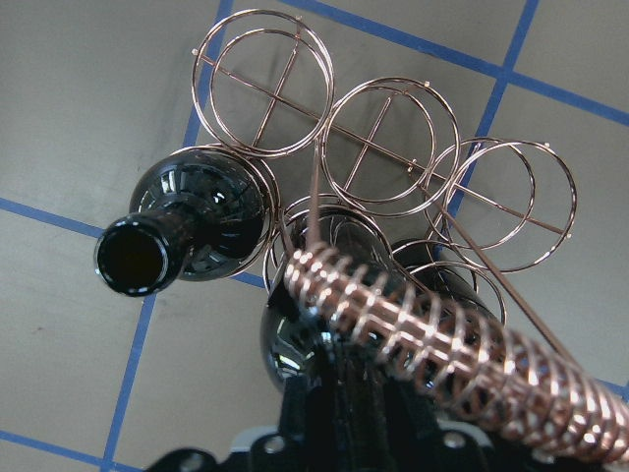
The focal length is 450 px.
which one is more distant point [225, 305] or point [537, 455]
point [225, 305]
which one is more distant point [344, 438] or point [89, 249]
point [89, 249]
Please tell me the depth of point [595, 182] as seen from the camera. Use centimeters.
40.0 centimetres
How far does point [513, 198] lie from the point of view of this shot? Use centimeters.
40.3 centimetres
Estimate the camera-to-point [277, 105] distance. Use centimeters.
38.3 centimetres
